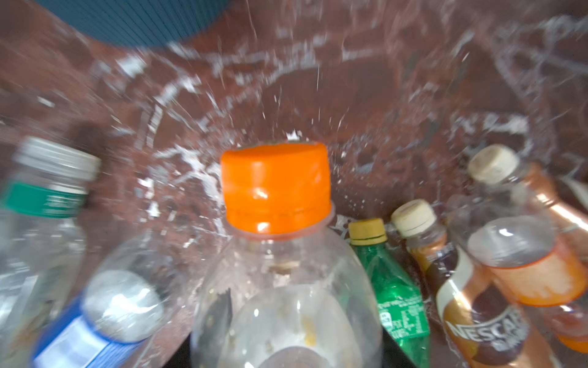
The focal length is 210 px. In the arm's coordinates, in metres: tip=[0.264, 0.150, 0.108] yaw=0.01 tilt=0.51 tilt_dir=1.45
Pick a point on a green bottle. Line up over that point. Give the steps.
Green bottle: pixel (403, 316)
Going straight down, the gripper lands at: (280, 247)
Gap right in the image ≈ 0.099 m
Gap up in the image ≈ -0.044 m
Image right, in the arm's axes = (cos(yaw), sin(yaw)) = (cos(0.01), sin(0.01)) = (1.000, 0.010)
Image up, in the arm's axes = (-sin(yaw), cos(yaw)) = (-0.010, 1.000)
Move = gap right * image right + gap up * image up = 0.099 * (1.000, 0.010) + (-0.044) * (-0.010, 1.000) = (0.099, -0.043) m
Goal = tip + move = (0.264, 0.150) + (0.099, -0.043) = (0.363, 0.107) m
Distance to move = sqrt(0.099^2 + (-0.043)^2) = 0.108 m
Already lined up (within 0.02 m)? 0.108 >= 0.02, so no
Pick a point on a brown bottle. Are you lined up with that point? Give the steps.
Brown bottle: pixel (495, 166)
Going straight down, the gripper lands at: (280, 247)
Gap right in the image ≈ 0.190 m
Gap up in the image ≈ 0.071 m
Image right, in the arm's axes = (cos(yaw), sin(yaw)) = (cos(0.01), sin(0.01)) = (1.000, 0.010)
Image up, in the arm's axes = (-sin(yaw), cos(yaw)) = (-0.010, 1.000)
Move = gap right * image right + gap up * image up = 0.190 * (1.000, 0.010) + 0.071 * (-0.010, 1.000) = (0.189, 0.073) m
Goal = tip + move = (0.264, 0.150) + (0.189, 0.073) = (0.453, 0.223) m
Distance to move = sqrt(0.189^2 + 0.073^2) = 0.203 m
Lined up (within 0.02 m)? 0.203 >= 0.02, so no
